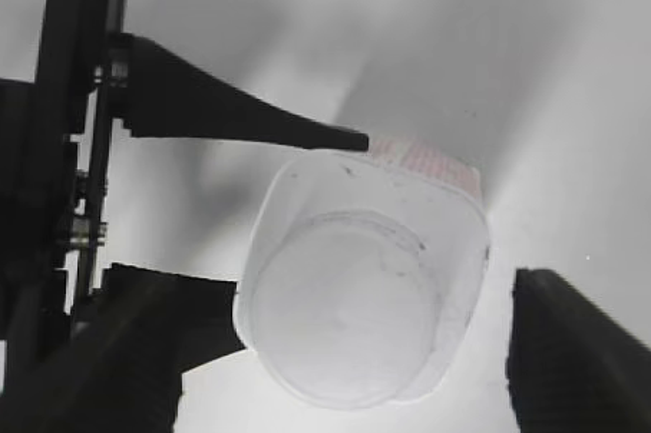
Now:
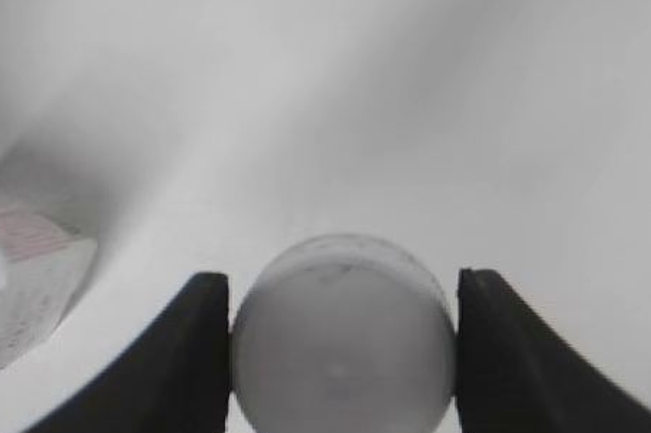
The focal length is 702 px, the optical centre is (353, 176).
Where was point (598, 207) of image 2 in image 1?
out of view
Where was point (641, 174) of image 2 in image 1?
out of view
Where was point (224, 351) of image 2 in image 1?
on the gripper
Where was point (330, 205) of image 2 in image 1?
out of view
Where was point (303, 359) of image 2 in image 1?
out of view
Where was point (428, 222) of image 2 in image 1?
out of view
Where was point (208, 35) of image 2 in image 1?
out of view
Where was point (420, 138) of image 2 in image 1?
out of view
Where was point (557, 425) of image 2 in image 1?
on the gripper
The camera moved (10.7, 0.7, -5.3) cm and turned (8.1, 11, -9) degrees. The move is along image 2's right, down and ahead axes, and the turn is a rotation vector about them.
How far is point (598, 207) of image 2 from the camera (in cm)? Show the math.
In image 1: out of view, so can't triangulate
Estimated depth ≈ 32.7 cm
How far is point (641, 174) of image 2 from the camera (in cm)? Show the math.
In image 1: out of view, so can't triangulate
Estimated depth ≈ 32.7 cm
